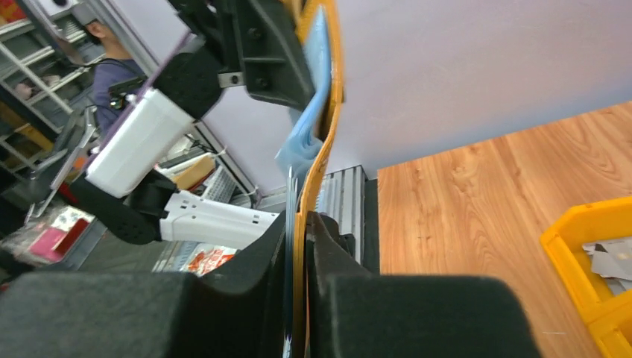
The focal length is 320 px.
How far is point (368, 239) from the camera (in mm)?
628

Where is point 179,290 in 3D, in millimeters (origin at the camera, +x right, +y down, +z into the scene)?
(-14, 12, 33)

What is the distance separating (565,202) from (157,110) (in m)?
0.578

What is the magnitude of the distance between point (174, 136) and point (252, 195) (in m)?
0.502

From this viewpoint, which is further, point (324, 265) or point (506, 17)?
point (506, 17)

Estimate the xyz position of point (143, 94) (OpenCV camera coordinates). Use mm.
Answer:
(-177, -86, 332)

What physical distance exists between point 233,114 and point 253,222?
346 millimetres

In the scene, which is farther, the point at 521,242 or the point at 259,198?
the point at 259,198

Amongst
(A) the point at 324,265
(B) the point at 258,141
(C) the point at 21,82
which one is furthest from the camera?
(C) the point at 21,82

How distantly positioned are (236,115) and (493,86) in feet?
1.755

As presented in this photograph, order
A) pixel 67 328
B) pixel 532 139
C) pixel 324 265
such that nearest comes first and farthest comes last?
pixel 67 328, pixel 324 265, pixel 532 139

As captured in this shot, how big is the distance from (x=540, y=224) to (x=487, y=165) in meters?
0.156

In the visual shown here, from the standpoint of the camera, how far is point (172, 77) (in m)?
0.301

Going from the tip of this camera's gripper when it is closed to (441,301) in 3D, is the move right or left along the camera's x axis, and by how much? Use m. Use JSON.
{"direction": "right", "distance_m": 0.019}

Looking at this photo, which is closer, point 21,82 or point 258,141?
point 258,141

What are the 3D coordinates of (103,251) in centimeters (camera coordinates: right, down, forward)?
(-191.5, 68.3, 291.3)

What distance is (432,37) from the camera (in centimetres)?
57.0

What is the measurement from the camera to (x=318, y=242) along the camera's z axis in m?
0.103

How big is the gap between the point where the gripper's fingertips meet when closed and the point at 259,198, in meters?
0.722

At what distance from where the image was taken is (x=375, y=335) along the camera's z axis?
30mm

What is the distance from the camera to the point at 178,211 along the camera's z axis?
44.8 cm

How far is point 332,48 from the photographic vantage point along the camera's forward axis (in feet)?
0.452

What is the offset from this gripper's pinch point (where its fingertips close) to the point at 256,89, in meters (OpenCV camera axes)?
(-0.031, -0.077, 0.061)

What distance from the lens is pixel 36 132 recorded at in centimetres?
355.8

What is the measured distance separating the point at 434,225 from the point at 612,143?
0.314 meters

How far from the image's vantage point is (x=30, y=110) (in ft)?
11.141

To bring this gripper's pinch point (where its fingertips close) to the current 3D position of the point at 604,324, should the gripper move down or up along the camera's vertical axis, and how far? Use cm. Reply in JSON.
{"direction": "down", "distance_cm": 13.2}
